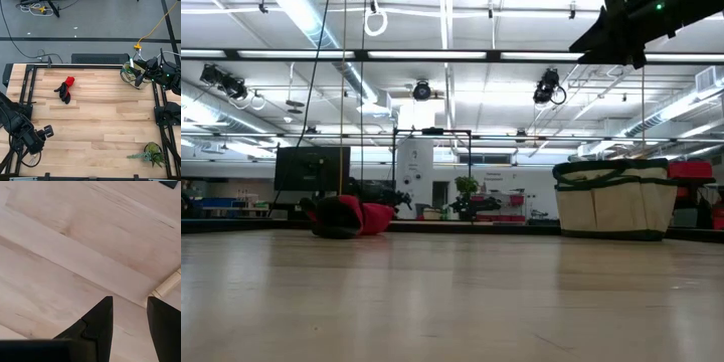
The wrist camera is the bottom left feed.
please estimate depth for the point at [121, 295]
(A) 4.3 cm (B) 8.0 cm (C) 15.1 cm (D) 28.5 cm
D
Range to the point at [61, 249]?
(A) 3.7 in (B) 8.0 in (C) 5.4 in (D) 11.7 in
D
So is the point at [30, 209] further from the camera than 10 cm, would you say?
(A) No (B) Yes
B
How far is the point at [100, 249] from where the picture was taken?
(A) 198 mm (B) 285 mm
B
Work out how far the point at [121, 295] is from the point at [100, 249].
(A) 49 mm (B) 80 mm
B
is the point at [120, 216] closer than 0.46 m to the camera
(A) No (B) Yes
B
